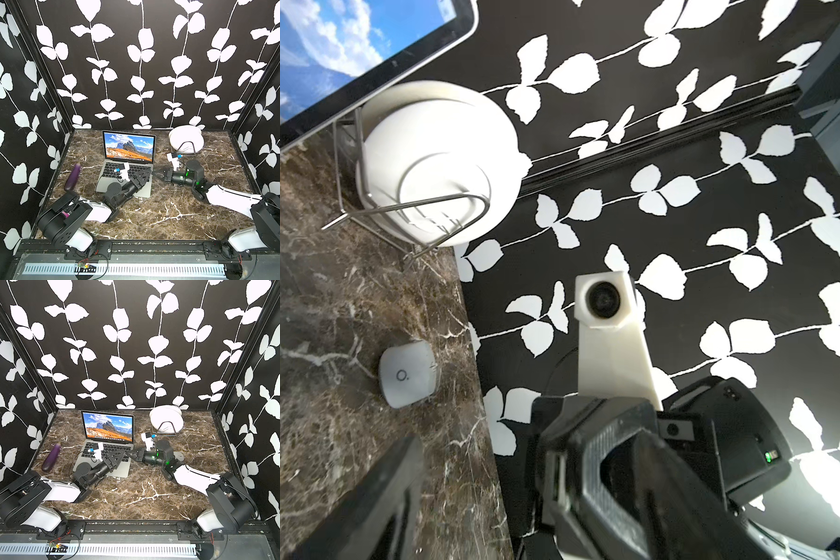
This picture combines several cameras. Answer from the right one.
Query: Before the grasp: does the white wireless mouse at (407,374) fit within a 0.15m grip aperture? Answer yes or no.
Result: yes
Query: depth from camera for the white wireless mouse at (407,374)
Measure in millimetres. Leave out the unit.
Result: 340
